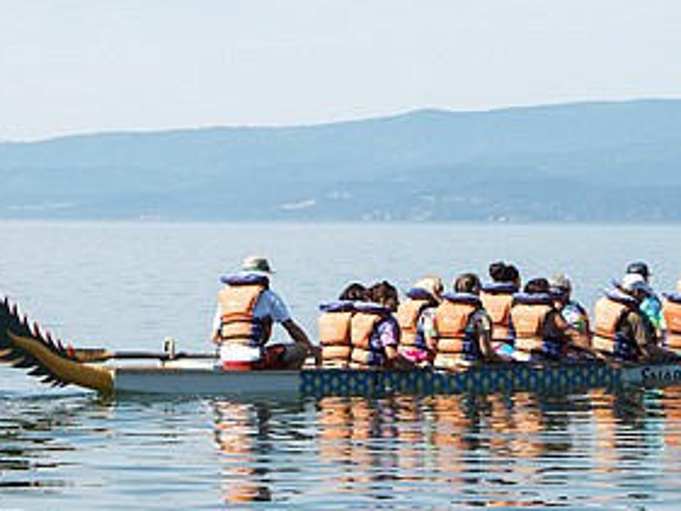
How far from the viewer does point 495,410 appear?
2619 centimetres

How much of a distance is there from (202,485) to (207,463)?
1677 millimetres

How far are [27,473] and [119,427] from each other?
388 centimetres

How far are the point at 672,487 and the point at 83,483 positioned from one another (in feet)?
16.2

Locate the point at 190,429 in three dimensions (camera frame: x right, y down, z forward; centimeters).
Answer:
(-153, 178, 2445)

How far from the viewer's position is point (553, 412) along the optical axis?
85.3 feet

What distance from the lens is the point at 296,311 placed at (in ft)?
221

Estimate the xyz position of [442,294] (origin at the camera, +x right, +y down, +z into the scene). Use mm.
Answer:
(1207, 460, 28350)

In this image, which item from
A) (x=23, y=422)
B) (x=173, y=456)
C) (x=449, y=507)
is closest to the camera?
(x=449, y=507)

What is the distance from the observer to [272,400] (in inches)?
1053

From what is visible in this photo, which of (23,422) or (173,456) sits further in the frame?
(23,422)

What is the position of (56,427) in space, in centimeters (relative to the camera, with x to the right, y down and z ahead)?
(-301, 183, 2547)

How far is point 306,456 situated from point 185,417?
3.82 metres

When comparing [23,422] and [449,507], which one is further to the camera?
[23,422]

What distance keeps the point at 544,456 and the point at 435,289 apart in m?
6.35

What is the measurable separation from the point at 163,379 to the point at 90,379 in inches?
37.0

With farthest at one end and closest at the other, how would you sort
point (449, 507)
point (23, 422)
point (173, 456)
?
1. point (23, 422)
2. point (173, 456)
3. point (449, 507)

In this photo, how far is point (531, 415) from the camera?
25.7 meters

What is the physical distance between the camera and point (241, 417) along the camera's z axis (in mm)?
25410

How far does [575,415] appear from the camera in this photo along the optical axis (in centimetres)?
2580

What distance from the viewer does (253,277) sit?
26.3 metres

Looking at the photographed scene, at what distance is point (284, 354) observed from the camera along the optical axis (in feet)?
88.0

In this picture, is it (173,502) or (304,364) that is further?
(304,364)
